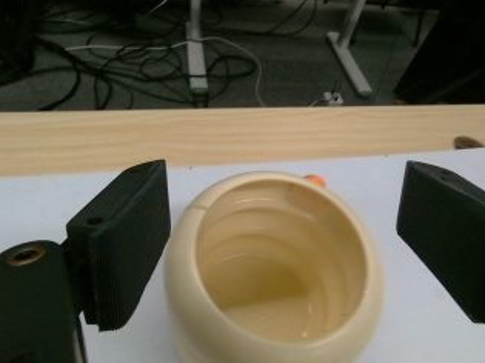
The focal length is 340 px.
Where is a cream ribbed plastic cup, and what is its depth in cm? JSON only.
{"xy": [273, 280], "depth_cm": 23.8}
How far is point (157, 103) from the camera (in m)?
1.32
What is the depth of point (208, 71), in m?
1.45
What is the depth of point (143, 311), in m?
0.21
